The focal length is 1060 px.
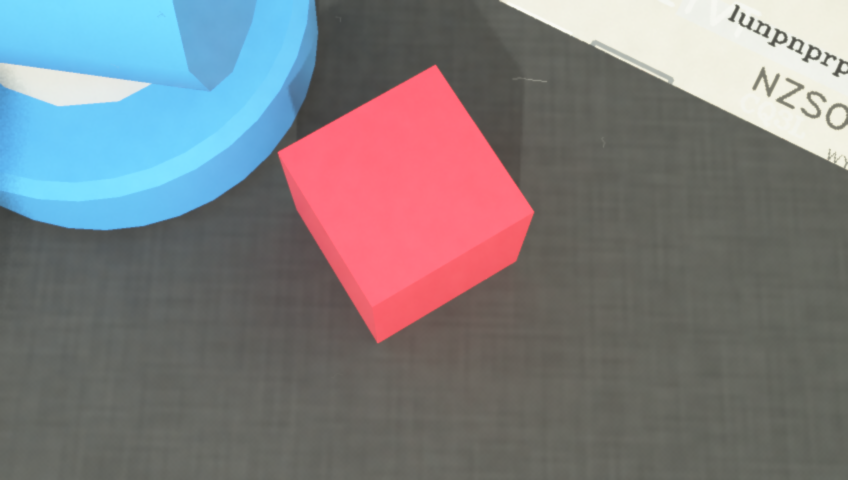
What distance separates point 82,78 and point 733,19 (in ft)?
0.66

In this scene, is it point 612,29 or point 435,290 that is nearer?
point 435,290

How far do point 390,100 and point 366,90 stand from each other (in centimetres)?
5.5

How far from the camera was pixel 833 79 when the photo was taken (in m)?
0.34

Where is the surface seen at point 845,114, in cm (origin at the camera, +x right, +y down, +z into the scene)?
(13.2, -3.9, 33.3)

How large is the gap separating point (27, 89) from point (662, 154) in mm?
187

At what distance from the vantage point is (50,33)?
224mm

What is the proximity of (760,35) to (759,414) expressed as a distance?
121 mm

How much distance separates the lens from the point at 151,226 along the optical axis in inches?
12.61

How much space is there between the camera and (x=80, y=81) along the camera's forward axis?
280 millimetres

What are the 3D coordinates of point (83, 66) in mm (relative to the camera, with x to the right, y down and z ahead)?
(-78, -39, 242)

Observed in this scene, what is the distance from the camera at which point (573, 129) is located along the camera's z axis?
1.086 feet

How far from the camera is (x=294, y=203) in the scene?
323 mm

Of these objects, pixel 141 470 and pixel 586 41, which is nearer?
pixel 141 470

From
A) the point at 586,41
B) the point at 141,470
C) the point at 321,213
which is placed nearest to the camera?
the point at 321,213

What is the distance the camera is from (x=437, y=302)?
30.7 cm

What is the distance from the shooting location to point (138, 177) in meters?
0.29

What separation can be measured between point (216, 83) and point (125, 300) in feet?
0.29

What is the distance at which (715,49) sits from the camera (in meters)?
0.34

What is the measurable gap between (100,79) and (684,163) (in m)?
0.17

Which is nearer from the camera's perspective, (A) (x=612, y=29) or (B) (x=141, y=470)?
(B) (x=141, y=470)

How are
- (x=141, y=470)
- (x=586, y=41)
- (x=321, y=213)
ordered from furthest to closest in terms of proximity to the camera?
(x=586, y=41)
(x=141, y=470)
(x=321, y=213)

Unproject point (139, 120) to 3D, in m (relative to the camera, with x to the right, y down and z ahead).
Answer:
(-0.078, -0.033, 0.292)
